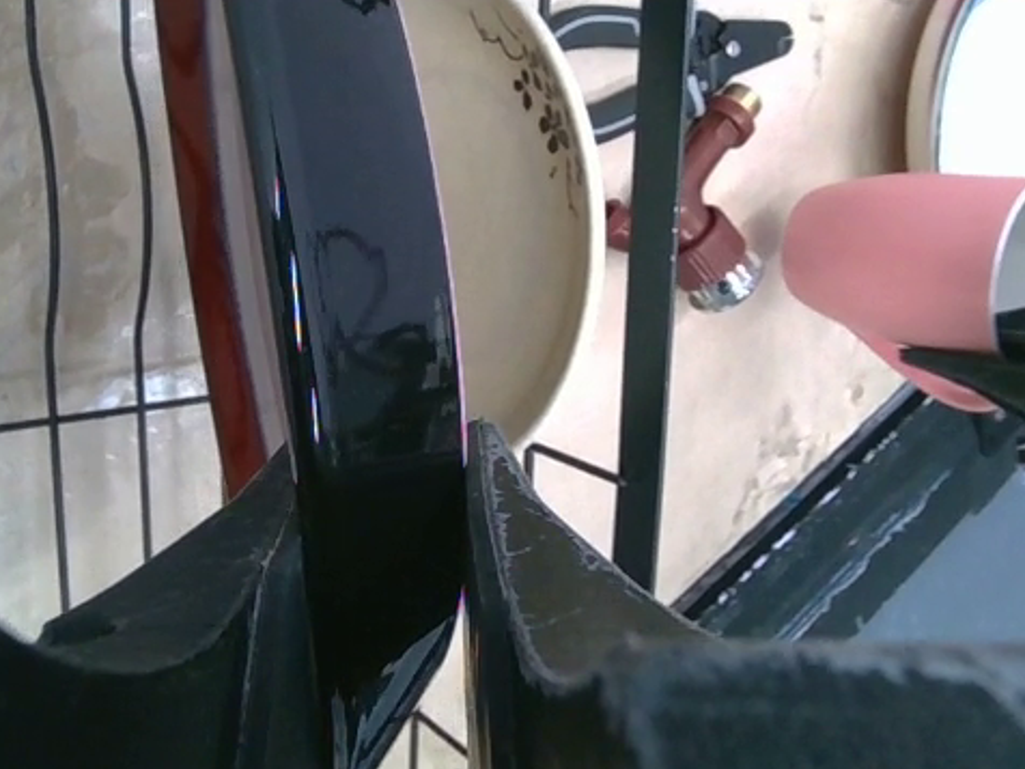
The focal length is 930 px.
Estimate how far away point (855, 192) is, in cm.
43.4
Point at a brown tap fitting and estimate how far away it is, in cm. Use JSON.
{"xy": [722, 268], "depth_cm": 42.2}
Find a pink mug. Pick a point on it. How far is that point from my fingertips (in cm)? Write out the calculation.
Where the fingertips would meet: pixel (405, 436), depth ≈ 14.8 cm
Pink mug: pixel (918, 250), depth ≈ 38.8 cm
Forward = object depth - fingertip depth = 38.8 - 14.8 = 24.0 cm
Right of the fingertips ≈ 20.4 cm
Down from the fingertips ≈ -3.7 cm
Distance = √(forward² + right² + down²) = √(24.0² + 20.4² + (-3.7)²) = 31.7 cm
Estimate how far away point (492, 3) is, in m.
0.23
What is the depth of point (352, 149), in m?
0.11
